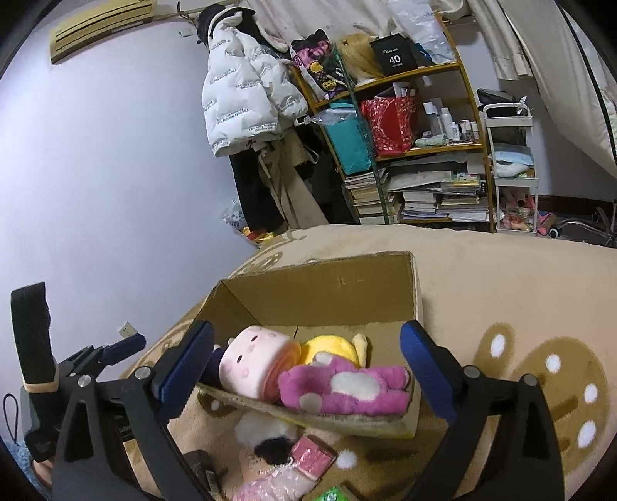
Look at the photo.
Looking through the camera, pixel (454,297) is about 26.2 centimeters away.
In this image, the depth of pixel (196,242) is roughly 120.3 centimeters.
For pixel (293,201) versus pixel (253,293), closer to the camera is pixel (253,293).
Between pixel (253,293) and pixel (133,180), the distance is 110.7 centimeters.
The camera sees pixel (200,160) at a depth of 115.2 centimeters.
